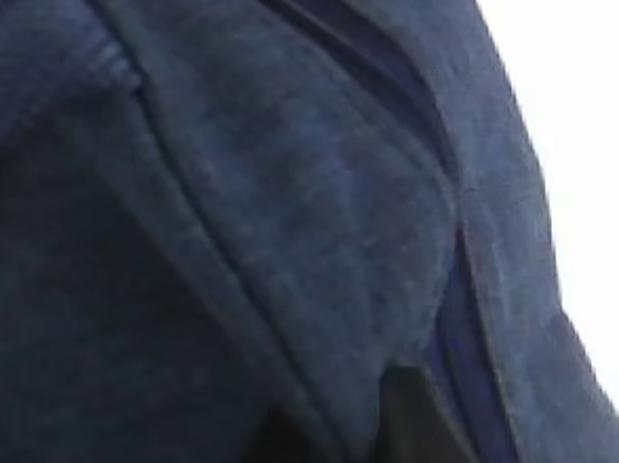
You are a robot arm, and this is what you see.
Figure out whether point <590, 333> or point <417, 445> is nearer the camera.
Point <417, 445>
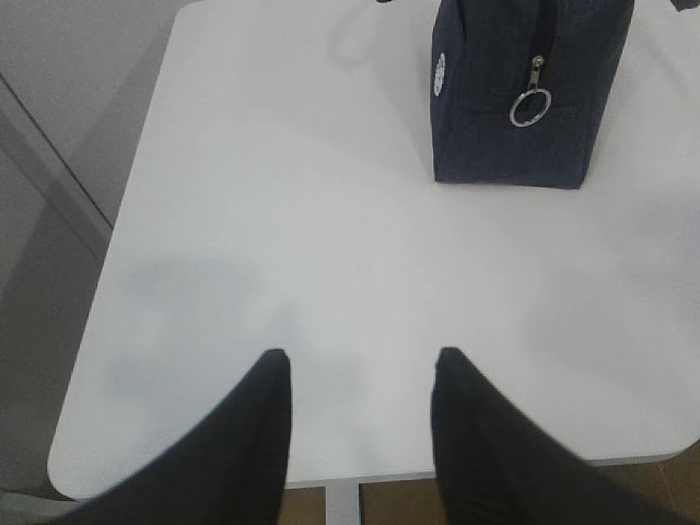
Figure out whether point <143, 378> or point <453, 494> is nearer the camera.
Point <453, 494>
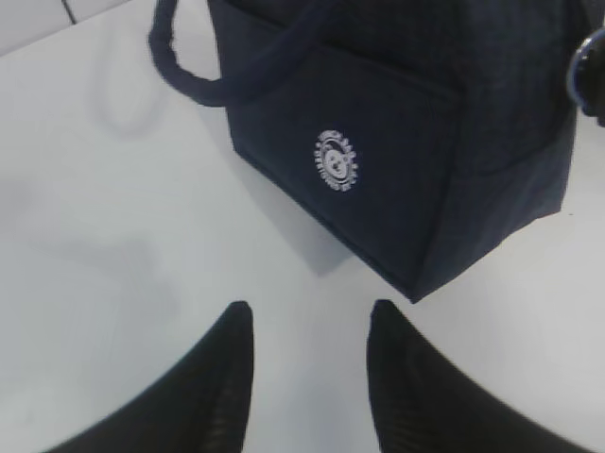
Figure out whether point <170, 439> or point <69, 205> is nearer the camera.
Point <170, 439>
